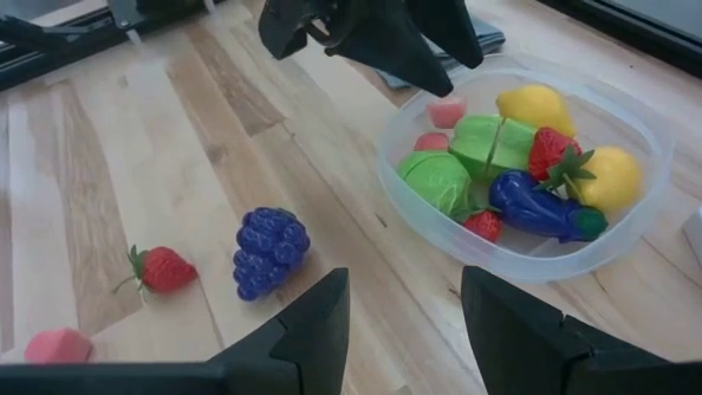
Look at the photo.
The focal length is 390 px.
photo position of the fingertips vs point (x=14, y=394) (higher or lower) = higher
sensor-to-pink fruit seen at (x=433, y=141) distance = 29.1 cm
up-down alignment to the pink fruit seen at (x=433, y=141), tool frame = up by 0.6 cm
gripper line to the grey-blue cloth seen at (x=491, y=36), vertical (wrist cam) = up by 9.0 cm
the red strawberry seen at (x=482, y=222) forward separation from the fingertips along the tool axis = 12.8 cm
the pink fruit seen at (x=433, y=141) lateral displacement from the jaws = right by 3.7 cm
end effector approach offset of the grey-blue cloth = 33.4 cm
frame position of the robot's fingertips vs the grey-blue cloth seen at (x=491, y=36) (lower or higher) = lower
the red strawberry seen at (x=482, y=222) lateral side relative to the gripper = right
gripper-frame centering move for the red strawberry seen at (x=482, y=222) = right by 6.0 cm / down by 3.3 cm
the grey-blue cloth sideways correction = right by 11.3 cm
